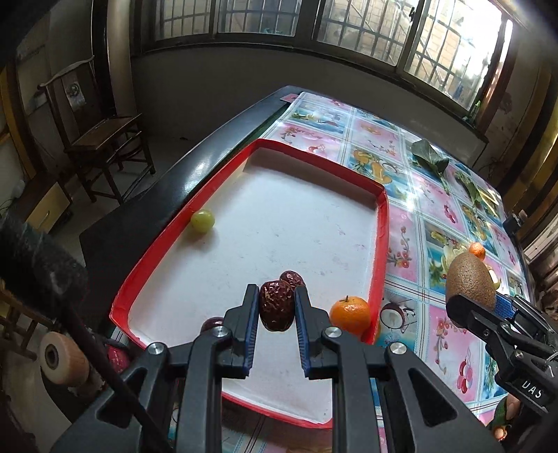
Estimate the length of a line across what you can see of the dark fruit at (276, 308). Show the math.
Physical size ≈ 2.9 cm
Opposite edges: (276, 280), (276, 331)
Apparent size = 331 − 280 = 51 px
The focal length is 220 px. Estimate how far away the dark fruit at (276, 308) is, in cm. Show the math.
Depth = focal length × physical size ÷ apparent size = 220 × 2.9 ÷ 51 = 12.5 cm
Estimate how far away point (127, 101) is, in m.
1.122
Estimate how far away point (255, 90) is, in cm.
114.7
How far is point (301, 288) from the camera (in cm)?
11.7
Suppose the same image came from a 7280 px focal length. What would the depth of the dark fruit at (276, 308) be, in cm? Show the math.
Depth = focal length × physical size ÷ apparent size = 7280 × 2.9 ÷ 51 = 414.0 cm
